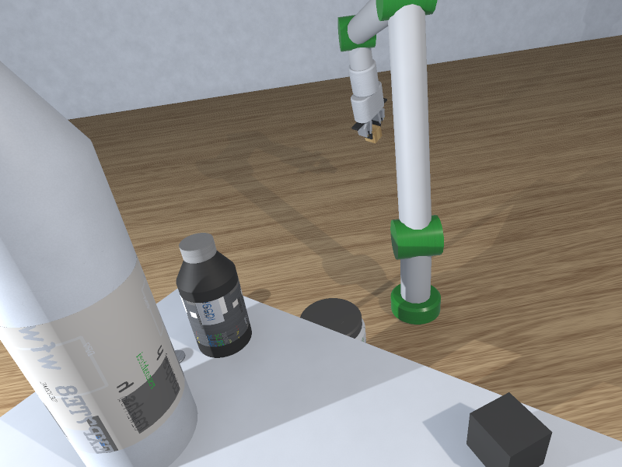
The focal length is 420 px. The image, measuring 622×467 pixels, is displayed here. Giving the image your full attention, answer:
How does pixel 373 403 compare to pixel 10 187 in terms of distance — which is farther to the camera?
pixel 373 403

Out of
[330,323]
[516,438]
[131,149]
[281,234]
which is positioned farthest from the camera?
[131,149]

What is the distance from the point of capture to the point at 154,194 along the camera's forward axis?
1.354m

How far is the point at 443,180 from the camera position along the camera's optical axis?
1.184 metres

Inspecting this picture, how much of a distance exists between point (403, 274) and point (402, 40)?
1.156 feet

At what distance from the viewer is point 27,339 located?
9.00 inches

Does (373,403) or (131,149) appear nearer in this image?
(373,403)

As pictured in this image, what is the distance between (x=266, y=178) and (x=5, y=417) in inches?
41.39

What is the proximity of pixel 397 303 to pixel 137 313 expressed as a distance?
52.0cm

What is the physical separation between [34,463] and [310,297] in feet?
1.730

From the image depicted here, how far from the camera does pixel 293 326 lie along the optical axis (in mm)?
424

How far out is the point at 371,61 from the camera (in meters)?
0.881

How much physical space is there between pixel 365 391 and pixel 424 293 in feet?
1.234

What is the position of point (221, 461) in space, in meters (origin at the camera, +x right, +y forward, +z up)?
(-0.066, 0.309, -0.169)

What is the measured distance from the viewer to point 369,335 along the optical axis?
700mm

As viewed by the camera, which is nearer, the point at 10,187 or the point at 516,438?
the point at 10,187

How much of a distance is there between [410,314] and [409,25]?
43.8cm

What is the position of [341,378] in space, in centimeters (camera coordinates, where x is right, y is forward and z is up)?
(2.7, 36.1, -12.6)

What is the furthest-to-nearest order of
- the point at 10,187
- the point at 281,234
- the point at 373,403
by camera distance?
the point at 281,234 → the point at 373,403 → the point at 10,187

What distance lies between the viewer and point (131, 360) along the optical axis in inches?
10.34

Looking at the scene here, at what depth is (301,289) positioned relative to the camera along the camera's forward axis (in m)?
0.830

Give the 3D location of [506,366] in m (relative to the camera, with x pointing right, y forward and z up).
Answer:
(0.288, 0.612, -0.196)

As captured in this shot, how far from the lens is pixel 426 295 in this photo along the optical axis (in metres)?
0.698
